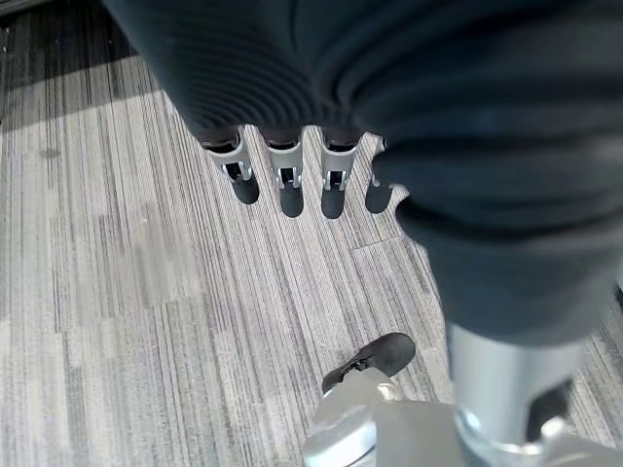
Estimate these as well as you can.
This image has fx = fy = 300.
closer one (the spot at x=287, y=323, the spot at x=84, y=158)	The spot at x=287, y=323.
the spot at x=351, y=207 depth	28in.
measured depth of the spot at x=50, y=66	34in.
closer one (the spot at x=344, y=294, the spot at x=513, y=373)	The spot at x=513, y=373.
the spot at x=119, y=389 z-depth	23in.
